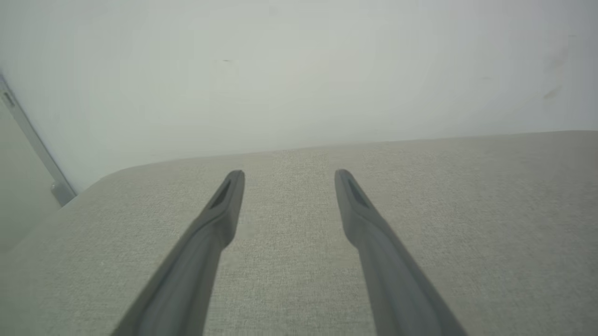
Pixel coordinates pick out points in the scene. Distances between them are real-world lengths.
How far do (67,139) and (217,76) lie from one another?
515 millimetres

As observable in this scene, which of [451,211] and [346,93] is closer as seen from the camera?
[451,211]

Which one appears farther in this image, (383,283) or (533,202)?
(533,202)

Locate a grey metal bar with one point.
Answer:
[40, 146]

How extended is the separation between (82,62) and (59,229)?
456 millimetres

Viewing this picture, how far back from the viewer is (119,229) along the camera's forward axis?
0.947ft

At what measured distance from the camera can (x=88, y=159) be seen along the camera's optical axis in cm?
68.1

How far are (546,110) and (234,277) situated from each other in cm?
89.9

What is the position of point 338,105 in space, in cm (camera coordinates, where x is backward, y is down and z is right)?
(-60.0, -14.4, 10.1)

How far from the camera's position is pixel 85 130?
2.071 feet

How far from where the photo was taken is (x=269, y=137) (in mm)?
642

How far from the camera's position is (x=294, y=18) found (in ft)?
1.646

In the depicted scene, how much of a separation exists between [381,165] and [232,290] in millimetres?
270

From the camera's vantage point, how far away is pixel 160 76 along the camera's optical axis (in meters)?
0.559

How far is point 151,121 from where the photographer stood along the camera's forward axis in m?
0.618

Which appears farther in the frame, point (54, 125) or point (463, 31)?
point (54, 125)

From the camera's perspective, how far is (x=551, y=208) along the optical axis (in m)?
0.246

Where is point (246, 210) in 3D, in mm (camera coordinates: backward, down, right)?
(-293, 65, -67)
